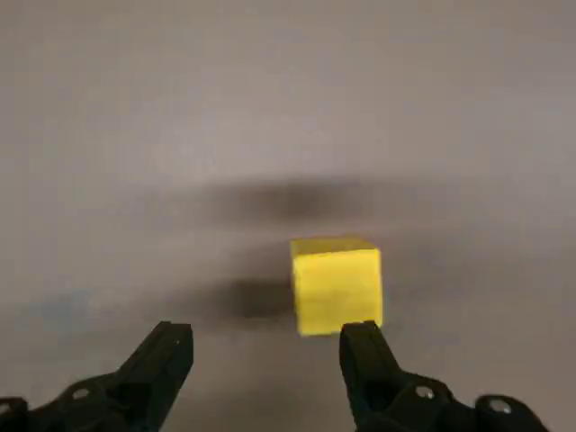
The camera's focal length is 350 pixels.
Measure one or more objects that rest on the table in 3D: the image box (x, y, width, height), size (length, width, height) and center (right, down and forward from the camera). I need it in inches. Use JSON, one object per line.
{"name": "yellow cube", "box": [291, 238, 92, 98], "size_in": [2.0, 2.0, 2.0], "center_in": [1.1, 1.6, 8.8]}

